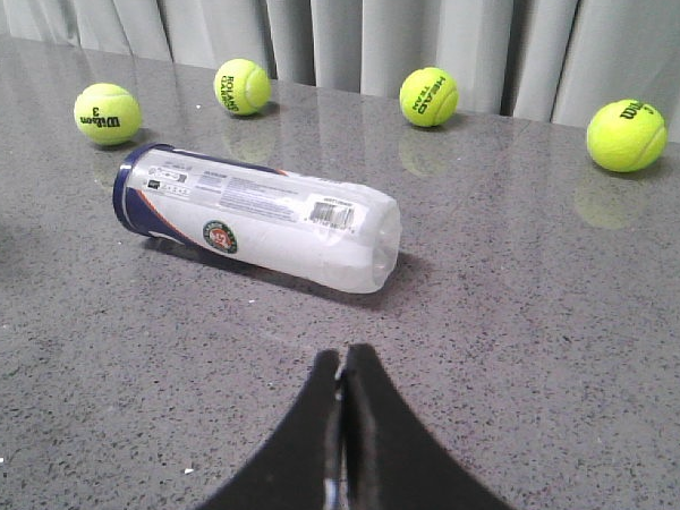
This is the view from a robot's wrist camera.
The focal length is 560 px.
From the camera's point of view, is the surface at (130, 376) or the surface at (517, 42) farther away?
the surface at (517, 42)
How distant is the surface at (62, 476) from the surface at (416, 427)?
27.1 cm
Could you work out the distance between the surface at (130, 376) and the surface at (517, 42)?
55.0 cm
